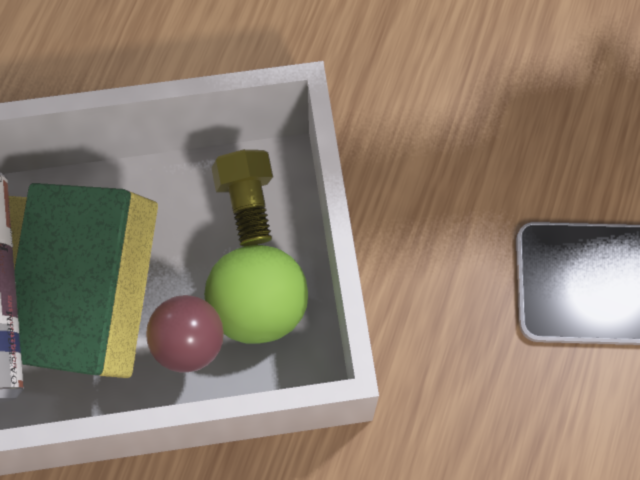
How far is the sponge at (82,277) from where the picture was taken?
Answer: About 56.2 cm
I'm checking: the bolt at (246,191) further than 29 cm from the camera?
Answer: Yes
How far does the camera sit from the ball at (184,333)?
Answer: About 56.2 cm
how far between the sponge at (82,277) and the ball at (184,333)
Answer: About 6.3 cm
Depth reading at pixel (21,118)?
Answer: About 60.4 cm
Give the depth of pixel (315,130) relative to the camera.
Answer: About 60.1 cm
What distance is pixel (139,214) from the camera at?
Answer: About 57.4 cm
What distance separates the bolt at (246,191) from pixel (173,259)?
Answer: About 8.2 cm
